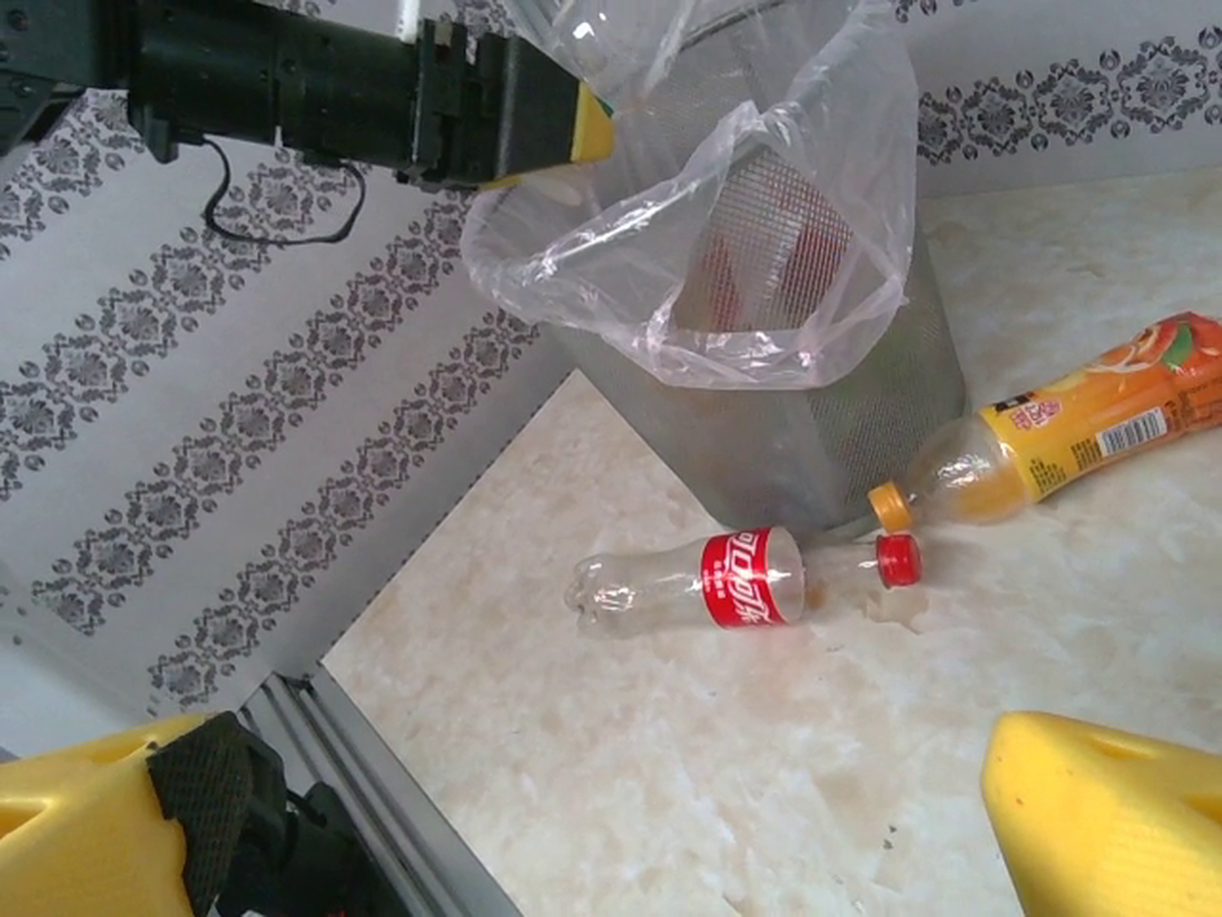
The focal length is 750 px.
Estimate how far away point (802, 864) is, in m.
0.387
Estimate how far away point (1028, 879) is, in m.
0.085
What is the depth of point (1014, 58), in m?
0.585
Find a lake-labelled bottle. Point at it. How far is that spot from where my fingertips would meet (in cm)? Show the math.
Where the fingertips would meet: pixel (616, 750), depth ≈ 9.3 cm
Lake-labelled bottle: pixel (1152, 390), depth ≈ 39.7 cm
Forward = object depth − fingertip depth = 39.7 − 9.3 = 30.4 cm
Right of the fingertips ≈ 28.9 cm
Down from the fingertips ≈ -7.6 cm
Distance = √(forward² + right² + down²) = √(30.4² + 28.9² + (-7.6)²) = 42.6 cm
